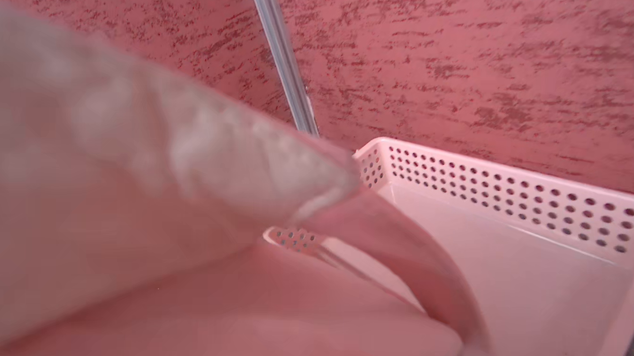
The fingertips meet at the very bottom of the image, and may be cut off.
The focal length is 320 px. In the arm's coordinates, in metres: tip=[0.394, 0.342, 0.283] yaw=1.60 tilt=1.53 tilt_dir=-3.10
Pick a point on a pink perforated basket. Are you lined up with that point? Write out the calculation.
Pink perforated basket: at (532, 288)
Going straight down, the gripper lands: below the picture
Offset right in the picture ≈ 0.186 m
Offset up in the picture ≈ 0.188 m
Picture right, in the arm's axes = (cos(yaw), sin(yaw)) = (cos(1.60), sin(1.60)) = (-0.029, 1.000)
Picture up, in the arm's axes = (-sin(yaw), cos(yaw)) = (-1.000, -0.029)
Move = offset right × picture right + offset up × picture up = 0.186 × (-0.029, 1.000) + 0.188 × (-1.000, -0.029) = (-0.193, 0.181) m
New position = tip + move = (0.394, 0.342) + (-0.193, 0.181) = (0.201, 0.523) m
Length of the move = √((-0.193)² + 0.181²) = 0.265 m
Lined up (within 0.02 m)? 0.265 ≥ 0.02, so no
